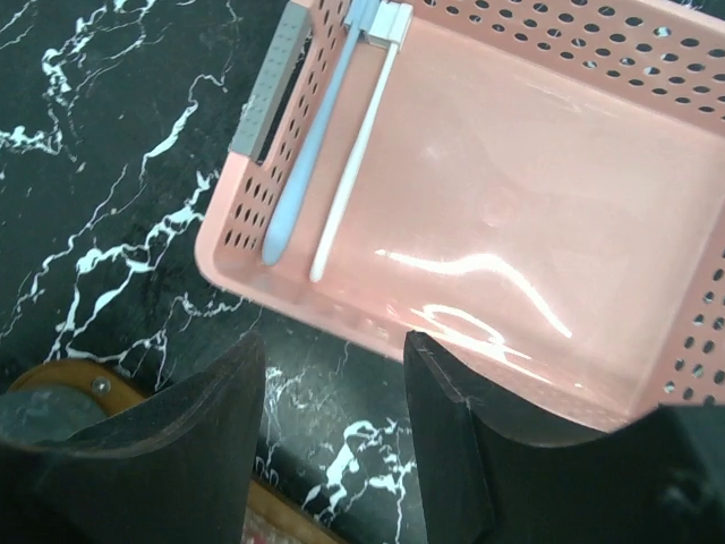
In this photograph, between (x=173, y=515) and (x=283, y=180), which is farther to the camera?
(x=283, y=180)

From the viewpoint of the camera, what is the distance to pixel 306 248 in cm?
32.4

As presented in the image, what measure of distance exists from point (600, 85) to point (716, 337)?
0.166 m

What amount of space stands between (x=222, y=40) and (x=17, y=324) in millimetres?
240

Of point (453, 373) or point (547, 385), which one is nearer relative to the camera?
point (453, 373)

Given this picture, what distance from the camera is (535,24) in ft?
0.944

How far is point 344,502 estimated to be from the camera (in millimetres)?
327

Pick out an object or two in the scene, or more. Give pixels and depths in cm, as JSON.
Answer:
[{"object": "pale blue brush", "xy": [309, 158], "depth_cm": 31.3}, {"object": "pink basket", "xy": [723, 226], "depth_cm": 31.5}, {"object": "white brush", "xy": [354, 146], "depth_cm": 31.9}]

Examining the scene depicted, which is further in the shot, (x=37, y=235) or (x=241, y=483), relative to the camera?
(x=37, y=235)

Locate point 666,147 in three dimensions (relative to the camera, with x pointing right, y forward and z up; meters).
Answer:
(0.195, 0.322, 0.080)

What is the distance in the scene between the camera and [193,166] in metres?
0.325

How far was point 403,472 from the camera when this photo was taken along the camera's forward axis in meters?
0.327

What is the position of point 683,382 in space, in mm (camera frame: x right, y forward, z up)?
(189, 295, -65)

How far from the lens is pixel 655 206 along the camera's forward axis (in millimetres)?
322

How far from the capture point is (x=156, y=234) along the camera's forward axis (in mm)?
326

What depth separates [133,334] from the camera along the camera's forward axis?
326 millimetres

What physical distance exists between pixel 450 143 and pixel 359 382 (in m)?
0.168

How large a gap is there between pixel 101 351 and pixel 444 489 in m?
0.304
